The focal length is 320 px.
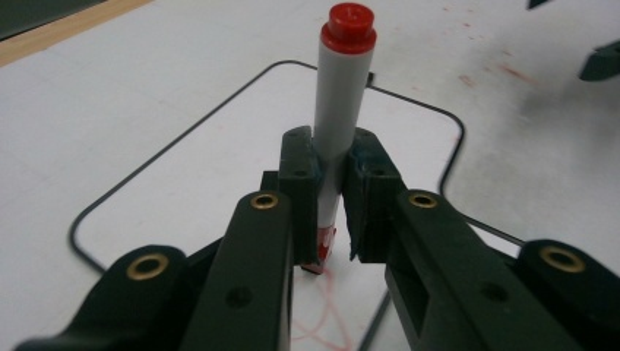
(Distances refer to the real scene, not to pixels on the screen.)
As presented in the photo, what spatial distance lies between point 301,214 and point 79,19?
420 millimetres

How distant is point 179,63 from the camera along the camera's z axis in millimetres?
274

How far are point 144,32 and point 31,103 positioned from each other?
0.397 feet

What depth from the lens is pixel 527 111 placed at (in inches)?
9.22

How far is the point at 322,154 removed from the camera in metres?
0.10

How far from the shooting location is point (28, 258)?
0.516 ft

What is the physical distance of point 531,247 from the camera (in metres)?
0.06

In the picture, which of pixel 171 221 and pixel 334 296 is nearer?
pixel 334 296

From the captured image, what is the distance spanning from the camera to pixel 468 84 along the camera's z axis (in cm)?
25.7

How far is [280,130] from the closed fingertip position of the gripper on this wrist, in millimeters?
113

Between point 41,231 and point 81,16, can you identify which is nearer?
point 41,231

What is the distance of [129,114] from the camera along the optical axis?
0.754ft

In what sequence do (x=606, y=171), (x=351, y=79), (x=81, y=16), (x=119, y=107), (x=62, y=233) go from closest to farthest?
(x=351, y=79)
(x=62, y=233)
(x=606, y=171)
(x=119, y=107)
(x=81, y=16)

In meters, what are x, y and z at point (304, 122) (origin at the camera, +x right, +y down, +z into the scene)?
(-0.004, -0.037, 0.220)

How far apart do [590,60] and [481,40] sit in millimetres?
147

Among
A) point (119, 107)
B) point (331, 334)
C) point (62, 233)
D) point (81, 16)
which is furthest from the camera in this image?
point (81, 16)

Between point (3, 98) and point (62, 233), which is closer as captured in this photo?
point (62, 233)

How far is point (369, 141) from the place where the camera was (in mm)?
104

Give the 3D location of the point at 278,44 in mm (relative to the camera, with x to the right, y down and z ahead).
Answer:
(-30, -123, 296)

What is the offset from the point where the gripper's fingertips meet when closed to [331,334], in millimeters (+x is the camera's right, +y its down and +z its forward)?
(4, 71, 26)

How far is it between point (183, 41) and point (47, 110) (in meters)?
0.13

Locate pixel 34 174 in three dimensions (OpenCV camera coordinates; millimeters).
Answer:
(-169, -1, 193)

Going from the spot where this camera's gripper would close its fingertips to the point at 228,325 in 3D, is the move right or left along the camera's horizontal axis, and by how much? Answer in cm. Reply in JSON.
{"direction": "left", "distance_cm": 1.7}

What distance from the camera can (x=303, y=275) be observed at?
150 mm

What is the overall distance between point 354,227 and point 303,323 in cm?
6.6

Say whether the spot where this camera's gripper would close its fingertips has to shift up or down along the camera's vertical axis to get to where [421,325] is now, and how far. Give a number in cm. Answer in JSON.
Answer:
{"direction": "down", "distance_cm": 3.8}

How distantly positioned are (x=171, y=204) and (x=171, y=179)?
19mm
